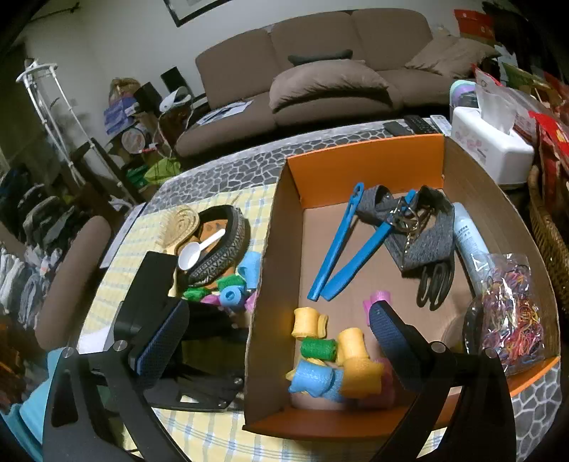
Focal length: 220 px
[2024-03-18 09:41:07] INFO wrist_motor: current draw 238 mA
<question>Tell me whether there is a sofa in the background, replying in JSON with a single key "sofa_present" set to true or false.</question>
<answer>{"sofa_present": true}</answer>
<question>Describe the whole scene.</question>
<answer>A cardboard box holding blue-handled tools, a gray glove, colorful hair rollers and a bag of small elastic bands sits on a table with a yellow checked cloth. Black gripper fingers reach in from the bottom of the view, and more rollers and other small items lie to the left of the box. Behind the table are a brown sofa with cushions and a cluttered living room.</answer>
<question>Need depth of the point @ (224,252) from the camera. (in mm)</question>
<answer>287</answer>
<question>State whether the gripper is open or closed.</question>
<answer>The gripper is open.</answer>
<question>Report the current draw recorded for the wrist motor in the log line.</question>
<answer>238 mA</answer>
